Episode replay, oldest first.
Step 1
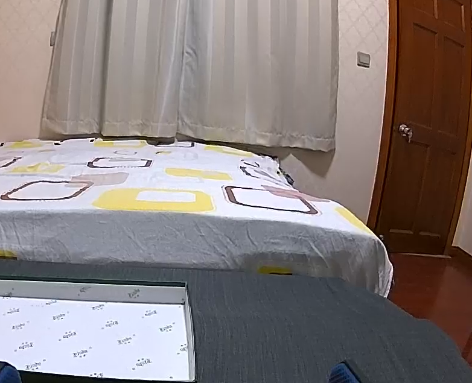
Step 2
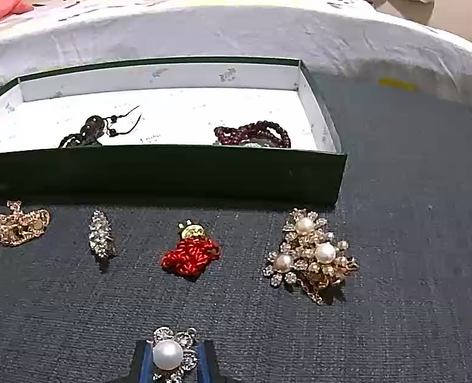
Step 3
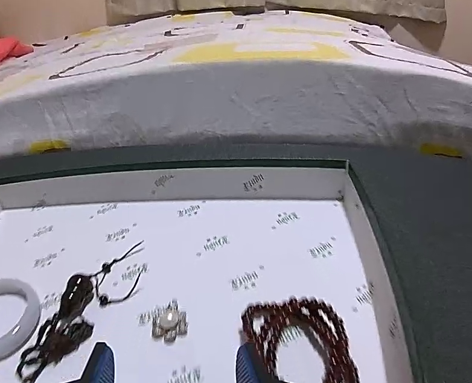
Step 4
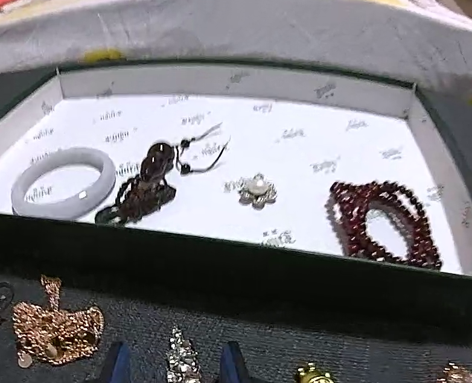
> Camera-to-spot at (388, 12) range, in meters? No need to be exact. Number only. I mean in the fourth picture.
0.4
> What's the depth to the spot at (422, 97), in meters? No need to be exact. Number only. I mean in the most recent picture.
0.3
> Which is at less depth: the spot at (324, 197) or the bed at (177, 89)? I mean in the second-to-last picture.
spot at (324, 197)
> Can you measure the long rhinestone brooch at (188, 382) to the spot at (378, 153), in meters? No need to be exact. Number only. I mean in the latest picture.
0.2
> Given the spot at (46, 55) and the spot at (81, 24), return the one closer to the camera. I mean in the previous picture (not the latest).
spot at (46, 55)
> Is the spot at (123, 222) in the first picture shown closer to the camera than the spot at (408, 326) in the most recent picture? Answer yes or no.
no
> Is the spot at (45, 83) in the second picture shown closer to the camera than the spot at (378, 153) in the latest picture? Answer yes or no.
no
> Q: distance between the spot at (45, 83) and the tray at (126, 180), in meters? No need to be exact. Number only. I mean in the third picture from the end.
0.3
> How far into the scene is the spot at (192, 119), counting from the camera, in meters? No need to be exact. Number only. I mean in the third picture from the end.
0.3
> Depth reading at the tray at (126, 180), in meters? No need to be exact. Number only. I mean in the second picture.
0.2
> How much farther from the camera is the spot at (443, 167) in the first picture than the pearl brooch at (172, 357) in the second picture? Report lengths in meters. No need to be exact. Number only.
2.2
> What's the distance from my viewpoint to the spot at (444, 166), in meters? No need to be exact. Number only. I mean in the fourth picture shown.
0.2
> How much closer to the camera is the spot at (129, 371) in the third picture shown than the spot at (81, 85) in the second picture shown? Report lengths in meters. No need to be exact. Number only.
0.2
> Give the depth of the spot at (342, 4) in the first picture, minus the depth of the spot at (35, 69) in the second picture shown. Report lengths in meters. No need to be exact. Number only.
1.5
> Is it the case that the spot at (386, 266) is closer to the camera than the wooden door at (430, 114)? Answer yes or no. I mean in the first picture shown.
yes
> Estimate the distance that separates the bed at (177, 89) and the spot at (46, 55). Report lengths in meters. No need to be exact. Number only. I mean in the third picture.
0.9
